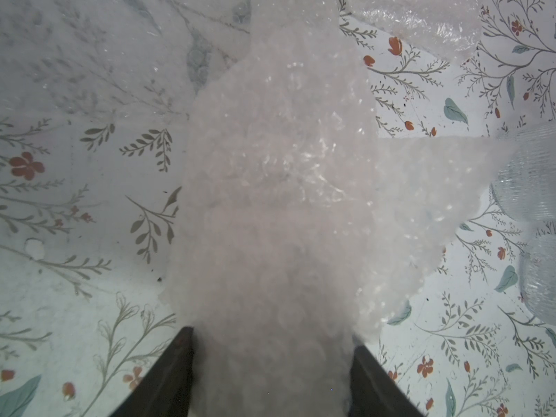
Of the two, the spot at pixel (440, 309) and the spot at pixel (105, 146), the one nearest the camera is the spot at pixel (105, 146).
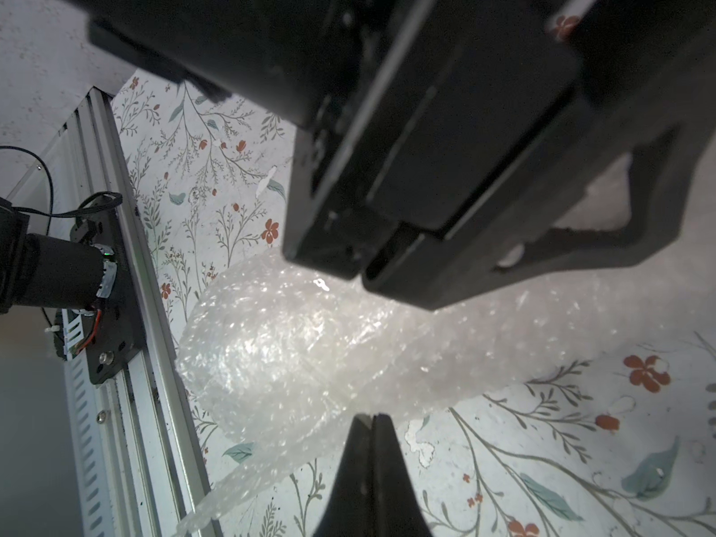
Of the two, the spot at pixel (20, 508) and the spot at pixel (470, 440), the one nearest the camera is the spot at pixel (470, 440).
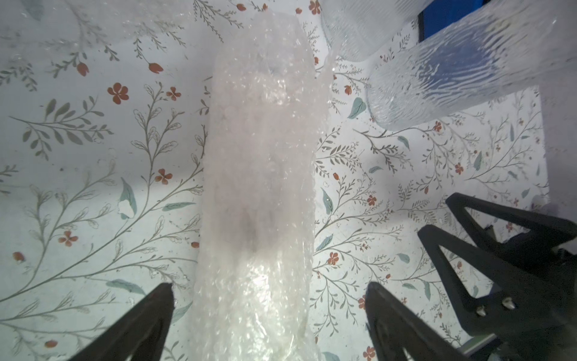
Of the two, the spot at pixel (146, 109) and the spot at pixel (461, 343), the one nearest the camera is the spot at pixel (146, 109).
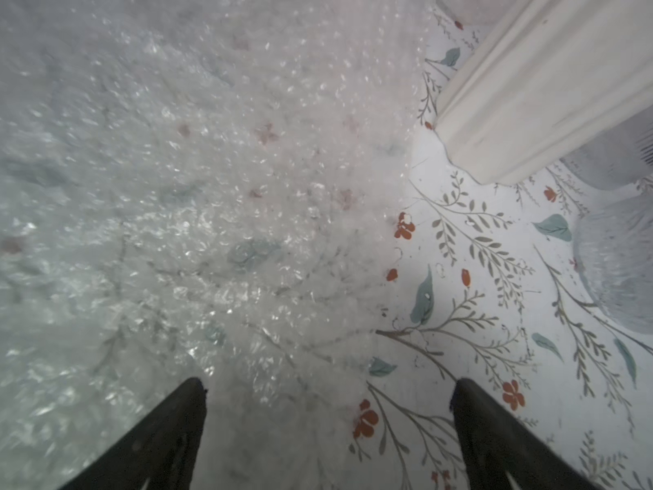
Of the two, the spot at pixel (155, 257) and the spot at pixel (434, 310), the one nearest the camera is the spot at pixel (155, 257).
